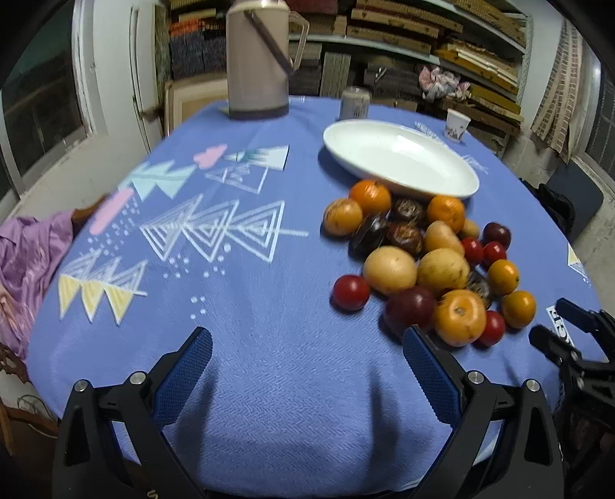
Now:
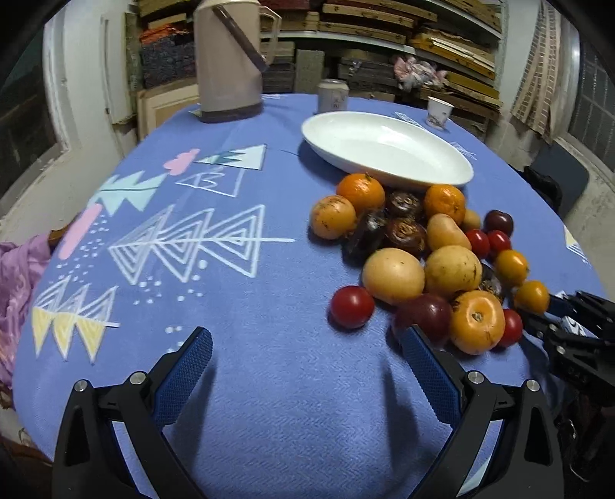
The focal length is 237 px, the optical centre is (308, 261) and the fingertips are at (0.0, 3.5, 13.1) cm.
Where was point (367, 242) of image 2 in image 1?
[369, 240]
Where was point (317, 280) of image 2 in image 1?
[325, 269]
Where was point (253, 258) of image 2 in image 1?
[271, 246]
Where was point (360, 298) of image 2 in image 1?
[358, 285]
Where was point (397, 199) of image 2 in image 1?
[402, 205]
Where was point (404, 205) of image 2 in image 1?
[408, 211]
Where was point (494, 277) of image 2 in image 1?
[483, 281]
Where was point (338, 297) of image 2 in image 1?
[340, 284]
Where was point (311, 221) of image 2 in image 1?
[324, 219]
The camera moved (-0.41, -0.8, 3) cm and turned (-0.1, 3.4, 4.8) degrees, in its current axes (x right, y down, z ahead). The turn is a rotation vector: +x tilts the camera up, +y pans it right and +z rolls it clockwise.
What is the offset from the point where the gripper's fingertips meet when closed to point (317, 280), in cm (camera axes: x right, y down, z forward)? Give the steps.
Same point in image 1: (325, 269)
Lens distortion: small
Without the rotation = (325, 269) rotated by (0.1, -3.4, -4.8) degrees = (312, 268)
Disparity in y = 268 - 280 = -12 px
Pixels from centre = 268 - 261 = 7 px
Depth = (focal length * move down - pixels from centre * move ahead) / disparity = (237 * (-0.8) - 7 * 3) / (-12) = (-189.6 - 21) / (-12) = -210.6 / (-12) = 17.6 cm
Right of the camera = (x - centre x) * depth / focal length = (317 - 308) * 17.6 / 237 = 0.7 cm
Down from the camera = (y - centre y) * depth / focal length = (280 - 261) * 17.6 / 237 = 1.4 cm
Offset = (right, down, depth) - fingertips = (0.7, 1.4, 17.6) - (0.0, 3.5, 13.1) = (0.7, -2.1, 4.5) cm
Between the fingers? no
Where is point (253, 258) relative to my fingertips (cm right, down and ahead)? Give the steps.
Same point in image 1: (271, 246)
Lens distortion: small
Without the rotation = (271, 246) rotated by (0.1, -3.4, -4.8) degrees = (255, 249)
Disparity in y = 249 - 258 = -9 px, too small to triangulate
Depth ~ 18.2 cm
Right of the camera = (x - centre x) * depth / focal length = (253 - 308) * 18.2 / 237 = -4.2 cm
Down from the camera = (y - centre y) * depth / focal length = (258 - 261) * 18.2 / 237 = -0.2 cm
Offset = (right, down, depth) - fingertips = (-4.2, -0.2, 18.2) - (0.0, 3.5, 13.1) = (-4.2, -3.7, 5.1) cm
Between the fingers? no
